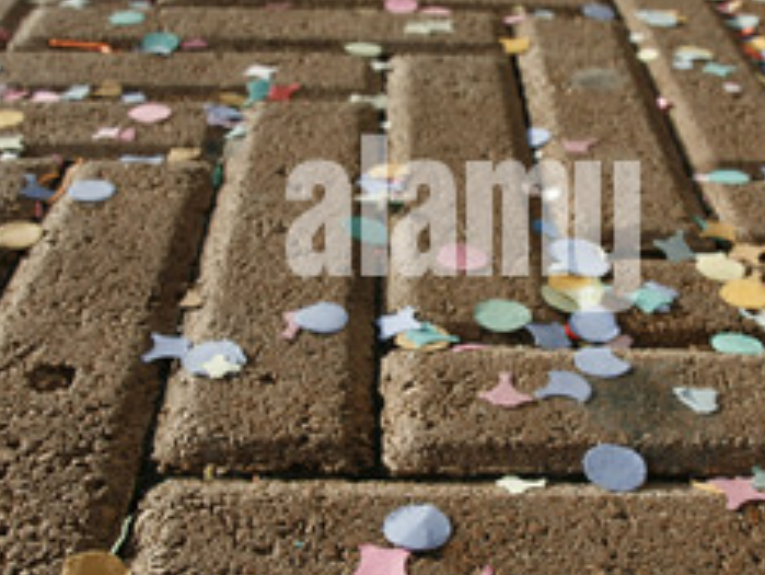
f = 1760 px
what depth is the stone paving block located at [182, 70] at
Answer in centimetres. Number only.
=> 74.0
